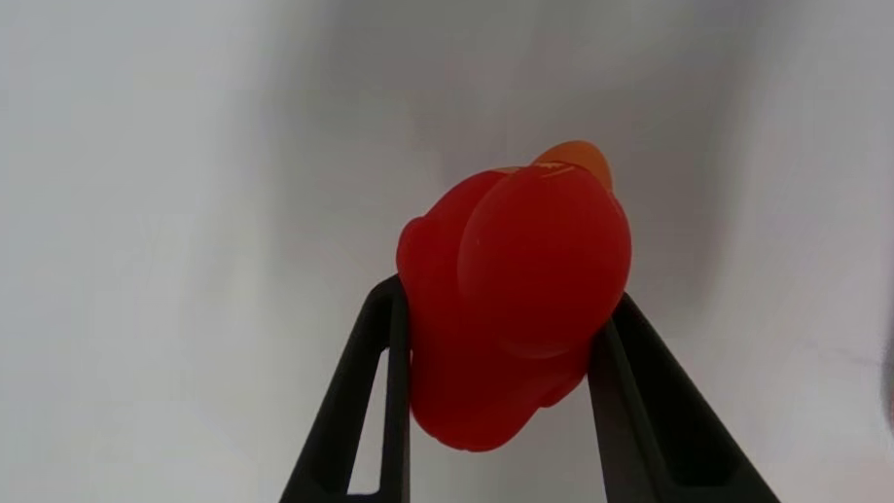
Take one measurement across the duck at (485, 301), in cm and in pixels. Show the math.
Physical size ≈ 3.6 cm
Edge pixels: (410, 309), (624, 287)
Apparent size = √((624 - 410)² + (309 - 287)²) = 215 px
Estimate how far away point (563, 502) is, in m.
0.165
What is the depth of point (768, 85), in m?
0.146
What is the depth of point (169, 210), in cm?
15.3
